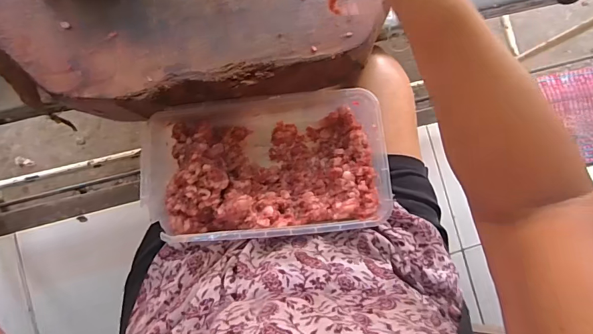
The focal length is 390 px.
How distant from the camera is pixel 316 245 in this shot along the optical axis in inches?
17.54

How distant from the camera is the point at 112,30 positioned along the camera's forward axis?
368mm

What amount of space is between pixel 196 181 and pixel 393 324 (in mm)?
244

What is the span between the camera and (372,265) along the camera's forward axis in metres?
0.436

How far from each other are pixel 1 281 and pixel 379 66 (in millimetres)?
1081

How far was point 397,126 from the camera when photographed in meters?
0.516

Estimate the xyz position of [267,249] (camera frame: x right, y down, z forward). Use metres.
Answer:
(-0.033, 0.094, 0.446)

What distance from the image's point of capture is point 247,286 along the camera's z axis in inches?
15.58

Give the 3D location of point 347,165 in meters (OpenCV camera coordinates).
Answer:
(0.060, -0.002, 0.465)

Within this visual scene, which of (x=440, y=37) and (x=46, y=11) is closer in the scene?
(x=440, y=37)

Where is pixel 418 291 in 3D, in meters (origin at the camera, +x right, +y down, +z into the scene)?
(0.140, 0.142, 0.451)

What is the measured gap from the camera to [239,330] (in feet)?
0.976

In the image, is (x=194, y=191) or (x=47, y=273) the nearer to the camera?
(x=194, y=191)

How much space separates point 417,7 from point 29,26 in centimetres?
33.6

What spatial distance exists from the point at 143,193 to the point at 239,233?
0.350 feet

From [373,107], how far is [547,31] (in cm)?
128.2

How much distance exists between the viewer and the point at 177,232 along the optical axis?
1.436 ft

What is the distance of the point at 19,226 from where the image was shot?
3.359 ft

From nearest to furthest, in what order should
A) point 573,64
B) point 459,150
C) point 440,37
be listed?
point 440,37, point 459,150, point 573,64

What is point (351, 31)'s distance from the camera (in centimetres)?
40.2

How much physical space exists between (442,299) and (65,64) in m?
0.476

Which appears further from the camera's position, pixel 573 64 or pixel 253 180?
pixel 573 64

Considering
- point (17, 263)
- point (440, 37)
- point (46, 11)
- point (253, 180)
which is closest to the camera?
point (440, 37)
